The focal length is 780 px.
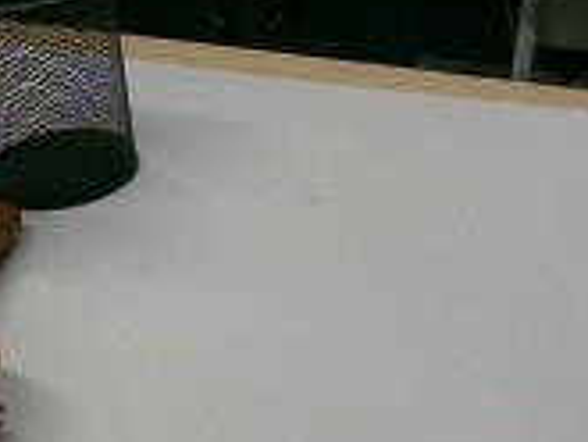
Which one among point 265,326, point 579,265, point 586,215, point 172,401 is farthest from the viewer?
point 586,215

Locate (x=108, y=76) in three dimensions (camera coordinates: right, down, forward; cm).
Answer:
(-8.7, -6.7, 36.2)

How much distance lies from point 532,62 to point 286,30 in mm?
567

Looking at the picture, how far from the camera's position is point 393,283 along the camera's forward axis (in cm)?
31.1

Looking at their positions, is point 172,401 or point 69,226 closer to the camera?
point 172,401

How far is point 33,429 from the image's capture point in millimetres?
244

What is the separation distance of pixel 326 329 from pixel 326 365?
0.065ft

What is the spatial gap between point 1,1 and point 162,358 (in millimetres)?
209

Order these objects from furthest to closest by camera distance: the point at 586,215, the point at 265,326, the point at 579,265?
the point at 586,215, the point at 579,265, the point at 265,326

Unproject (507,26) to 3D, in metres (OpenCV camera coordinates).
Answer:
(0.457, -0.417, 1.787)

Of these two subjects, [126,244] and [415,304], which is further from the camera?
[126,244]

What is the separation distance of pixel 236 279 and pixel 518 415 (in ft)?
0.400

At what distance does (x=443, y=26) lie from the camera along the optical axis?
71.78 inches

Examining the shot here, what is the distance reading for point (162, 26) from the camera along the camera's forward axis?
6.121 ft

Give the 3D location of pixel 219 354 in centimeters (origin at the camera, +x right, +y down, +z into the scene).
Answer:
(-2.7, 4.8, 27.6)

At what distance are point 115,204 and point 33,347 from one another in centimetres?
10.7

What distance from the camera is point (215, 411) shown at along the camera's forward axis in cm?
25.1

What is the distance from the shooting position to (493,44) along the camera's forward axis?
1812 mm

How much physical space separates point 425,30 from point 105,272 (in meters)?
1.619

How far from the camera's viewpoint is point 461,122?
0.440 meters

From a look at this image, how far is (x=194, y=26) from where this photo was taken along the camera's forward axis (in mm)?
1863

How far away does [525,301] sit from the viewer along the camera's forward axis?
11.83 inches

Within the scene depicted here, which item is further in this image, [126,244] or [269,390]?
[126,244]
